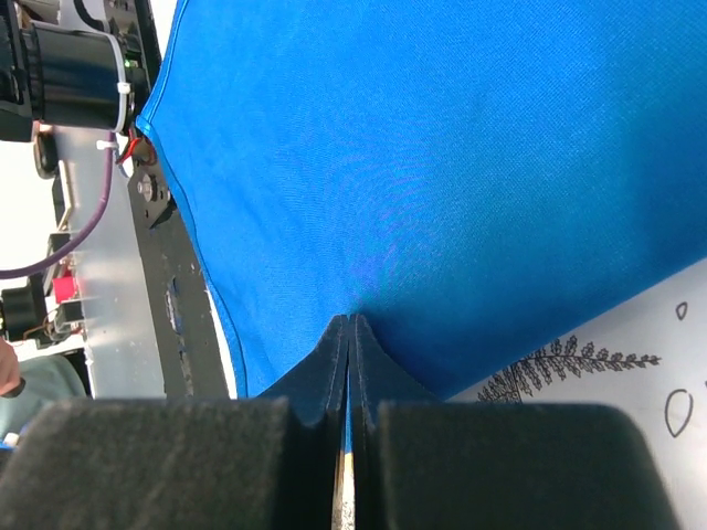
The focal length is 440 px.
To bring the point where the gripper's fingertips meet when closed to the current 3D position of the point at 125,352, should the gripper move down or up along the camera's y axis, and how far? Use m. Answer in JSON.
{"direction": "down", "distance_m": 0.069}

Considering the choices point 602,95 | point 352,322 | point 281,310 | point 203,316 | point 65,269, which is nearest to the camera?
point 602,95

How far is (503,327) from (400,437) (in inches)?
3.34

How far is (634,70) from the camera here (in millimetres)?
81

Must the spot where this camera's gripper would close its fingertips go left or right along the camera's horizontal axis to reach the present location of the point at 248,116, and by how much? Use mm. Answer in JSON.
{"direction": "left", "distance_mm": 46}

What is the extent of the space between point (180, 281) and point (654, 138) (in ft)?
0.919

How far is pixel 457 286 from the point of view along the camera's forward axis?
0.386 feet

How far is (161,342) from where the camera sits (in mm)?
346

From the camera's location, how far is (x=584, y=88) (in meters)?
0.088

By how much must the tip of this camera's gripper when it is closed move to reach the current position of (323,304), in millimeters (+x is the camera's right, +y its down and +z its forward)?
(-10, -6, 17)

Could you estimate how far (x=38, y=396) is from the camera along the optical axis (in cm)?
87.4

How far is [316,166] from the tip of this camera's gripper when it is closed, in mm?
59

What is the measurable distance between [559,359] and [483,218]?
1.51 inches

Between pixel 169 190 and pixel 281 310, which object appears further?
pixel 169 190

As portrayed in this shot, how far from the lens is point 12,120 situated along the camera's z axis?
10.05 inches

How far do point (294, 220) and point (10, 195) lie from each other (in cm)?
100.4

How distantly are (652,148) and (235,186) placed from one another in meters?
0.171

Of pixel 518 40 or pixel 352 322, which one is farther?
pixel 352 322

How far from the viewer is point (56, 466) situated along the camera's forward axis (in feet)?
0.101

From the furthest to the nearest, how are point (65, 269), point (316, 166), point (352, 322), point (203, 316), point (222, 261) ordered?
point (65, 269)
point (203, 316)
point (222, 261)
point (316, 166)
point (352, 322)

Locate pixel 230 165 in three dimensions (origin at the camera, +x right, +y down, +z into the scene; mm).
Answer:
(-60, -51, 210)

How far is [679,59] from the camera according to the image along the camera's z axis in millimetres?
76

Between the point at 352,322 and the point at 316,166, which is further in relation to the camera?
the point at 316,166

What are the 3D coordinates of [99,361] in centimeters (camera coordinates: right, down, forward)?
(-34.6, 12.5, 58.6)

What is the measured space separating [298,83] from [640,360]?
0.456 feet

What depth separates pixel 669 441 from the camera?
86mm

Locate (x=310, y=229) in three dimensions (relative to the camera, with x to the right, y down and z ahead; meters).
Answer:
(-0.016, -0.016, 0.167)
